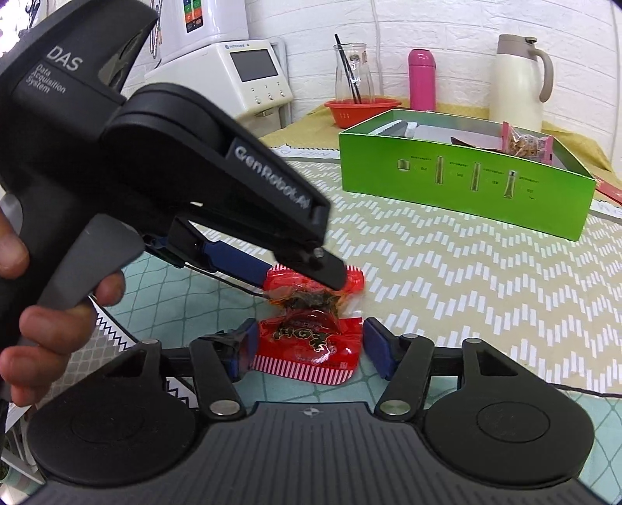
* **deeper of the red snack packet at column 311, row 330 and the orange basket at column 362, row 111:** the orange basket
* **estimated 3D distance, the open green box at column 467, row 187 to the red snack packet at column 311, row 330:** 8.3 inches
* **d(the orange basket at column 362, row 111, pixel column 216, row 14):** 19.4 inches
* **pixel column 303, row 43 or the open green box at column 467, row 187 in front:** the open green box at column 467, row 187
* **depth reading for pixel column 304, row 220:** 3.8 inches
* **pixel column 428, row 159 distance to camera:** 10.1 inches
